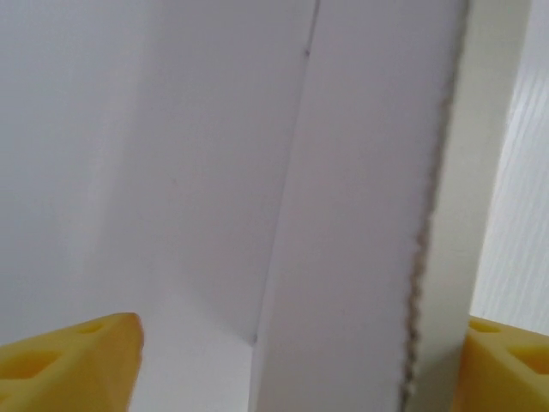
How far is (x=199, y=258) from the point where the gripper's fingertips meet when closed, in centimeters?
8.5

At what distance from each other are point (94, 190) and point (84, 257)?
3.5 centimetres

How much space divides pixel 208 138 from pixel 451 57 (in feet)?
0.388

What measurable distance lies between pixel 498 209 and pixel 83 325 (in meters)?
0.182

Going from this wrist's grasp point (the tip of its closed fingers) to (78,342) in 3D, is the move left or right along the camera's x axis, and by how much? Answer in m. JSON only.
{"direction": "left", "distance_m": 0.044}

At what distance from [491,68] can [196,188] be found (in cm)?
13.0

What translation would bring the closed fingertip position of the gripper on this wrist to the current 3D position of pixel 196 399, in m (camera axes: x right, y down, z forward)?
(-0.041, 0.065, 0.079)

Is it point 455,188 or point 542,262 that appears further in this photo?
point 542,262

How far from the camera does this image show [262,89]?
164 millimetres

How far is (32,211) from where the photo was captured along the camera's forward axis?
0.168 metres

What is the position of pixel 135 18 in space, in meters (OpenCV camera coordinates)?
(-0.066, -0.091, 0.162)

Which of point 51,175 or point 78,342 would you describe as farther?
point 51,175

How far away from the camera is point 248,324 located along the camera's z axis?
0.170 m

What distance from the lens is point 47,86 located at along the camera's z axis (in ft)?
0.539

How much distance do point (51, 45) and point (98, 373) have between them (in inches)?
6.38

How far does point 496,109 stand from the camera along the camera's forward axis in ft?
0.223

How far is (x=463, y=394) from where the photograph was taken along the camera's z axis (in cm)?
7.6

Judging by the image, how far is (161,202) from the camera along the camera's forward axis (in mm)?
167

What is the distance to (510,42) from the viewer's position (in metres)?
0.067

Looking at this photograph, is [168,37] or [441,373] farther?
[168,37]

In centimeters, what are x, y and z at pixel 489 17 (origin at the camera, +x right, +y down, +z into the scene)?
(4.4, -3.8, 6.7)

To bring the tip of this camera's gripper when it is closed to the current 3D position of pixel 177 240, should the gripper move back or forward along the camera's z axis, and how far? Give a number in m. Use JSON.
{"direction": "forward", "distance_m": 0.075}

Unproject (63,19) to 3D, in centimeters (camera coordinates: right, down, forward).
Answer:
(-10.2, -9.1, 16.2)

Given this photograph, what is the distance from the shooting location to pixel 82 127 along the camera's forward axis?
0.542 feet

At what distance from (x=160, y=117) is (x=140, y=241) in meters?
0.063
